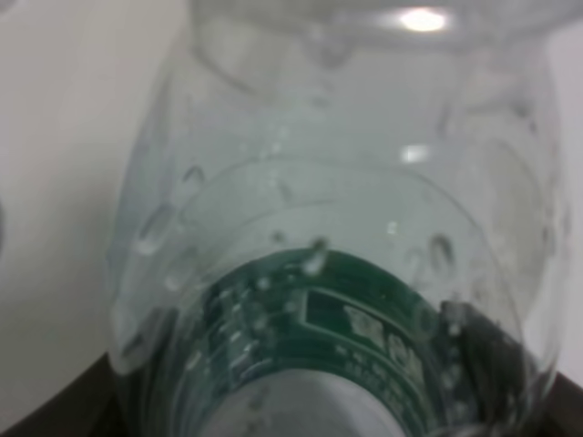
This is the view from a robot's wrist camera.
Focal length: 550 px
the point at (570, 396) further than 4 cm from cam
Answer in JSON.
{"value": true}
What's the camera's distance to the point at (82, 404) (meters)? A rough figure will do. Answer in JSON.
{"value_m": 0.08}
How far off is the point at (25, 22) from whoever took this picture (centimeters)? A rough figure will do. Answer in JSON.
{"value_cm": 26}
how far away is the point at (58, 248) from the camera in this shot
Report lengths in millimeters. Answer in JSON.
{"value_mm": 188}
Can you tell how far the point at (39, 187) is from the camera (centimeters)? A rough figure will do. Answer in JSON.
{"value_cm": 20}
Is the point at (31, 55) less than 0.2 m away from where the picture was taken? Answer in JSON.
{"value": false}
